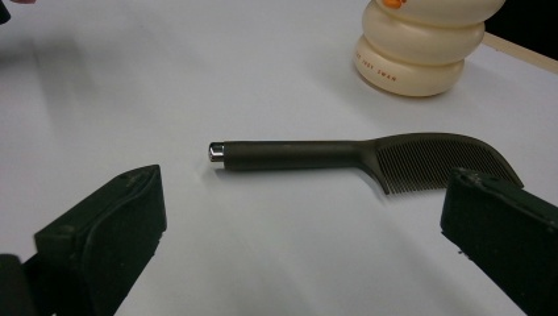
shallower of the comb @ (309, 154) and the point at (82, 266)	point at (82, 266)
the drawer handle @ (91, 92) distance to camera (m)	No drawer handle in this image.
